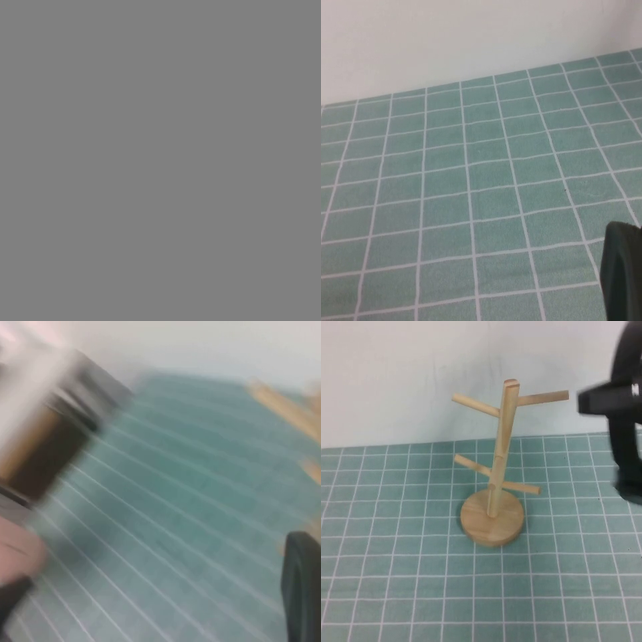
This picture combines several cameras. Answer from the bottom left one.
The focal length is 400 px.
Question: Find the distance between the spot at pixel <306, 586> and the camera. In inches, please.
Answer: approx. 3.3 in

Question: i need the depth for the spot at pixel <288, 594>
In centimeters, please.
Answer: approx. 10.7 cm

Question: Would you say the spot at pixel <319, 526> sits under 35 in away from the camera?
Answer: yes

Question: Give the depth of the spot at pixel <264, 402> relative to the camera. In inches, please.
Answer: approx. 22.1 in

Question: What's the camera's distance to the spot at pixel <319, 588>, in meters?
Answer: approx. 0.082 m

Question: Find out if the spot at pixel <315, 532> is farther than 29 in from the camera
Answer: no

